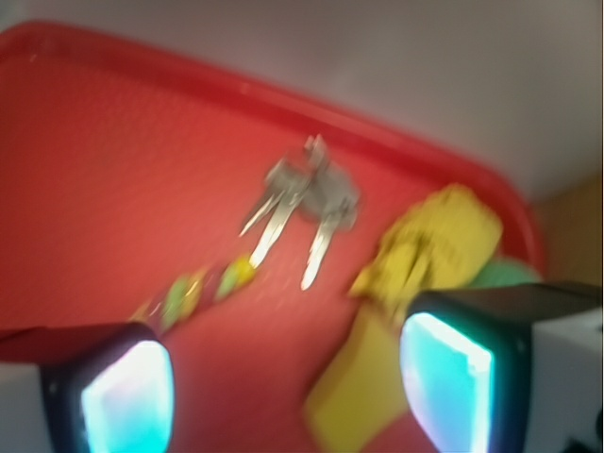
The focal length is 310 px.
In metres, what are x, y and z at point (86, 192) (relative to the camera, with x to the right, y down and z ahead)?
(-0.114, -0.022, 0.172)

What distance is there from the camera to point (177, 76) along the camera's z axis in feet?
0.626

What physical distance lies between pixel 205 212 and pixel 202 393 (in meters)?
0.094

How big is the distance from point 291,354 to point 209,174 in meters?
0.111

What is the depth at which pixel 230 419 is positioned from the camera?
0.147m

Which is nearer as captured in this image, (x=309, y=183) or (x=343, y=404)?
(x=343, y=404)

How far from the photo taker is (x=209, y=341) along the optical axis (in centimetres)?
15.6

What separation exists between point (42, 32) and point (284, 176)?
0.634 ft

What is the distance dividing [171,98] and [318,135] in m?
0.097

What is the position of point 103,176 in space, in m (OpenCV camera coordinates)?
(-0.106, -0.031, 0.176)

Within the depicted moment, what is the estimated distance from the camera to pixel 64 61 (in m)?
0.194

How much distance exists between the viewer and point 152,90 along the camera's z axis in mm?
195

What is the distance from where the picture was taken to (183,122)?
0.192 m

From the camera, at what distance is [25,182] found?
0.554ft

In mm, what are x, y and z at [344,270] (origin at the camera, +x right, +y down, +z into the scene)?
(32, 22, 174)

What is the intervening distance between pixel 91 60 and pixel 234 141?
0.366ft

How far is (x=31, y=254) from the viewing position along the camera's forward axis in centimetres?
15.9

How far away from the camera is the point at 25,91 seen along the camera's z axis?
18.5 cm

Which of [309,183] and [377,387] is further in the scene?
[309,183]

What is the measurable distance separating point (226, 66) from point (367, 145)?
0.337ft
